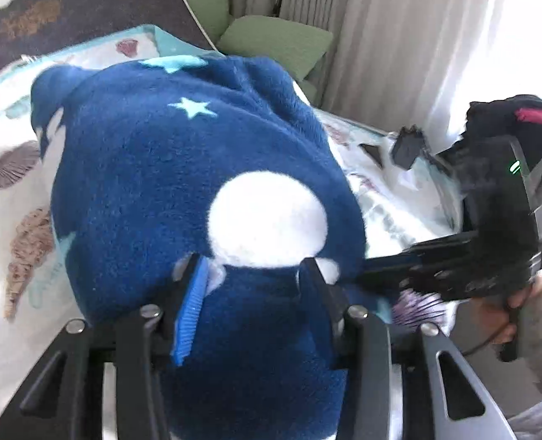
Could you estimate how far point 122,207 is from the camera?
113mm

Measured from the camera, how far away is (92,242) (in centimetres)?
10.3

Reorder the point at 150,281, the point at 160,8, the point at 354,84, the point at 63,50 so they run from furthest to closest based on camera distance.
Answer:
1. the point at 354,84
2. the point at 160,8
3. the point at 63,50
4. the point at 150,281

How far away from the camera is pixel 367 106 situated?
1048 millimetres

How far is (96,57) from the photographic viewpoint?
53.9 cm

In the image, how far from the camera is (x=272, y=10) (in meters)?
0.970

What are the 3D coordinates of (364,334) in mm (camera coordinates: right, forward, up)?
(29, 71, -36)

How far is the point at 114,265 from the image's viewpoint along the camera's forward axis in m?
0.101

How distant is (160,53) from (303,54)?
54.0cm

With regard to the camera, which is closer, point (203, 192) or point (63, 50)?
point (203, 192)

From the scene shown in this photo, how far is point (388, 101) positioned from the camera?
0.974 metres

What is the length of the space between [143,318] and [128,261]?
0.132 ft

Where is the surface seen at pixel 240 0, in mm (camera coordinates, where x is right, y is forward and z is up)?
(-140, 986, 1159)

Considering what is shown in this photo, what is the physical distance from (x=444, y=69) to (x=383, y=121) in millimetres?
401

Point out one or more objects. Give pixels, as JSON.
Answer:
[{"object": "dark blue fleece garment", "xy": [163, 171]}, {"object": "ribbed blue cuff", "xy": [190, 312]}]

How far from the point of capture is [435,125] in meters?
0.922

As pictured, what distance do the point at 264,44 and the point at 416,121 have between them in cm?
74.6

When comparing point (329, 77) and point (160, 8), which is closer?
point (160, 8)
